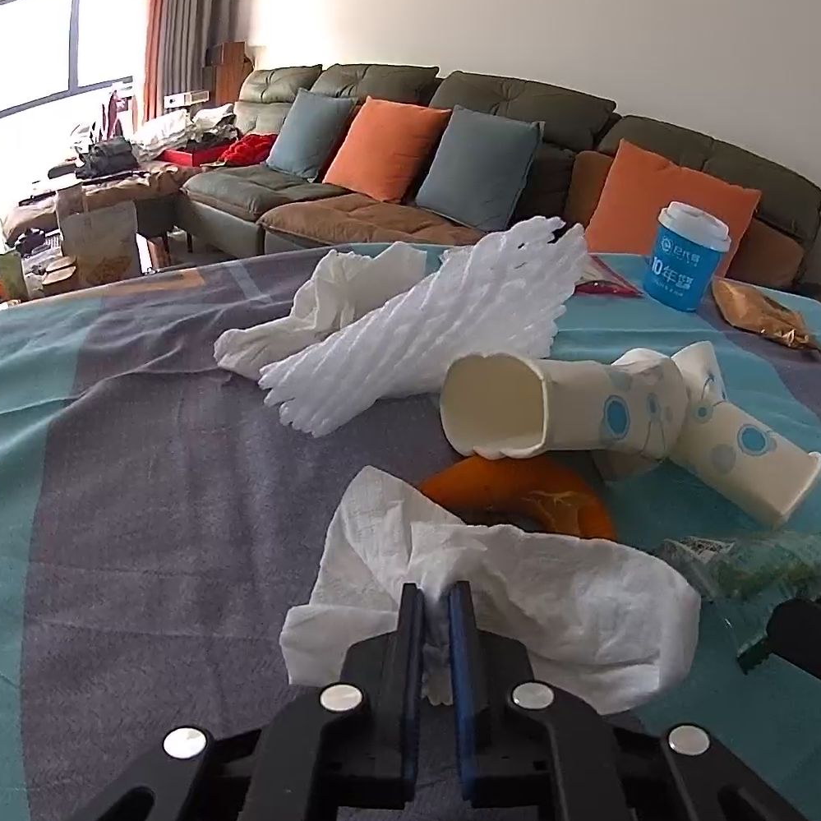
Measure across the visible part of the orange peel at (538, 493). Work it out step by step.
Physical size ≈ 5.8 cm
Endpoints: (425, 479), (602, 502)
Size in pixels = √((602 - 425)² + (502 - 479)²) = 178 px
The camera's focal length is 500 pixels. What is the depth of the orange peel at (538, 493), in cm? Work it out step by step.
Distance from the camera = focal length · physical size / size in pixels = 500 · 5.8 / 178 = 16.3 cm
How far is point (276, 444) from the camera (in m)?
0.185
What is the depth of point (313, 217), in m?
1.390
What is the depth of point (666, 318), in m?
0.330
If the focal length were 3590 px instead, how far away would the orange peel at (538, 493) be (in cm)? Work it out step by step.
Distance from the camera = focal length · physical size / size in pixels = 3590 · 5.8 / 178 = 117.0 cm
